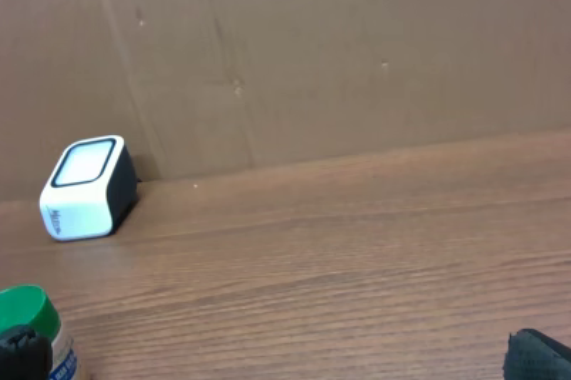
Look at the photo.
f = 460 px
The nearer to the camera, of the jar and the white barcode scanner, is the jar.
The span of the white barcode scanner from edge to edge is 0.12 meters.
